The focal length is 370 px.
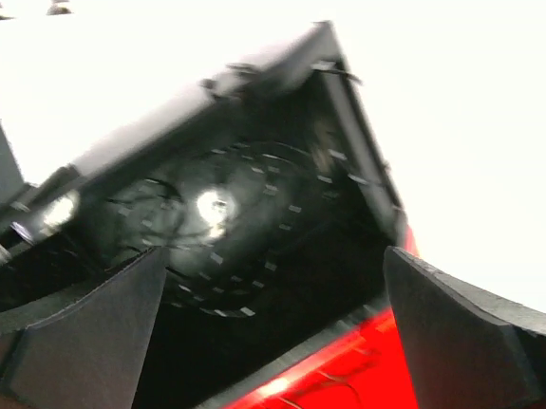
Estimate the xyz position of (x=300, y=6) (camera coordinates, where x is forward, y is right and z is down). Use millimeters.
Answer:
(186, 14, -99)

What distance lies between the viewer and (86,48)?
0.173 meters

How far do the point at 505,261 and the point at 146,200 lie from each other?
0.861 feet

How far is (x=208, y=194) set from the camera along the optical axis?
0.210 meters

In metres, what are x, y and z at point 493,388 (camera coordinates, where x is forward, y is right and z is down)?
(0.073, 0.045, 0.037)

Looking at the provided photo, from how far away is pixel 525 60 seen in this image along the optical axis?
8.75 inches

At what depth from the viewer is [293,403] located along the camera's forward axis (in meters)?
0.261

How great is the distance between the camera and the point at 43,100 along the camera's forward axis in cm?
17.6

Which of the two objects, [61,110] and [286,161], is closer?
[61,110]

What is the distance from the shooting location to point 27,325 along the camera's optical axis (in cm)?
7.4

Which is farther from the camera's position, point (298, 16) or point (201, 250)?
point (201, 250)

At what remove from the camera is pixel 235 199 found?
0.214 meters

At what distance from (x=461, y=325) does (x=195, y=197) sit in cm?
15.5

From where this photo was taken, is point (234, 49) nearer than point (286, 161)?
Yes

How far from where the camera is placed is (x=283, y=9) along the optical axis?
0.606ft

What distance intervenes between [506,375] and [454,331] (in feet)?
0.069

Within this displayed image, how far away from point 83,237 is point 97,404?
0.421 feet

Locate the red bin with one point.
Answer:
[352, 386]
